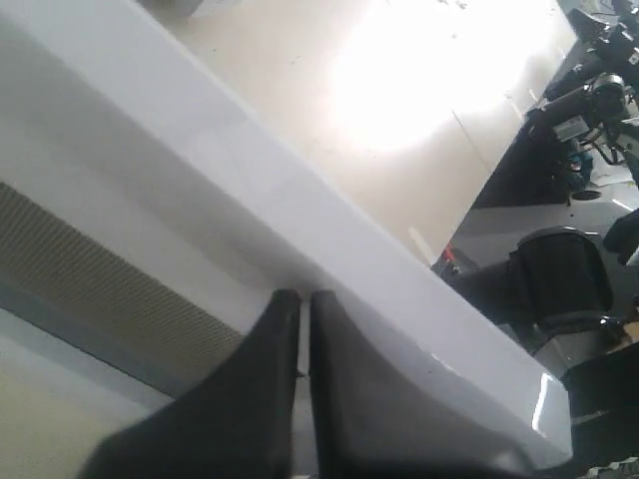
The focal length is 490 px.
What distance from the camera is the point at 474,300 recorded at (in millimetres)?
539

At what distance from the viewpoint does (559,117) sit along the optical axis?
1.041 m

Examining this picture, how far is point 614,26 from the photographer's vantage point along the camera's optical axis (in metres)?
0.925

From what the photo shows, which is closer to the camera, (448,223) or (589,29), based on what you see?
(448,223)

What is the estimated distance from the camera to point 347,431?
6.2cm

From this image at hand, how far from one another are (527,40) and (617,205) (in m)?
0.463

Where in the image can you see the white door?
(301,210)

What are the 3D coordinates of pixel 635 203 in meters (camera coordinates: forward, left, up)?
(1.246, -0.797, 0.036)

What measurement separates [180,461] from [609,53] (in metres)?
1.116

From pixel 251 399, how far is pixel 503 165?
3.968 feet

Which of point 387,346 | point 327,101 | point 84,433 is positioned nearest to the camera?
point 387,346

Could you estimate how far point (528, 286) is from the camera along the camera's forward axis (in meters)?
0.485

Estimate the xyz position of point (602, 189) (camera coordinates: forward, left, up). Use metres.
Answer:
(1.233, -0.708, 0.070)

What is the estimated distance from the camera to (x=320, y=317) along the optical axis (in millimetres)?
103

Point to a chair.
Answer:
[564, 284]

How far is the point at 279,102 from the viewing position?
541 millimetres

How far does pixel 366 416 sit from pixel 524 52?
129.2 centimetres

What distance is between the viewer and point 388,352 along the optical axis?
15.0 cm

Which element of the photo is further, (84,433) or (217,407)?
(84,433)
